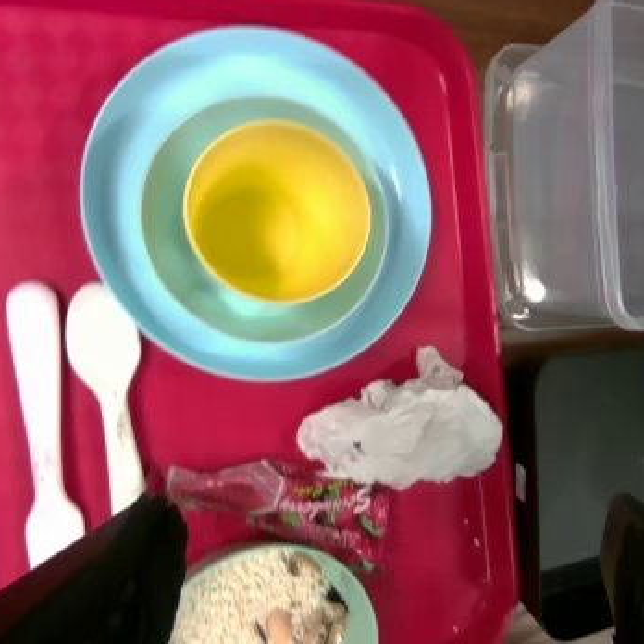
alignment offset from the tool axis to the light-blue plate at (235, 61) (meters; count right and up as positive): -0.084, 0.052
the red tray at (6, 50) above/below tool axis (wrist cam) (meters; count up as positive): 0.059
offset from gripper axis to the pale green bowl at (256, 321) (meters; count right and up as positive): -0.075, -0.075
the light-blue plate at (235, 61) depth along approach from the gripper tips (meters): 0.271
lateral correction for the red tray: left
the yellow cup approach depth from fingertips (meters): 0.248
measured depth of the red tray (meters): 0.289
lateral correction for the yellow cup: left
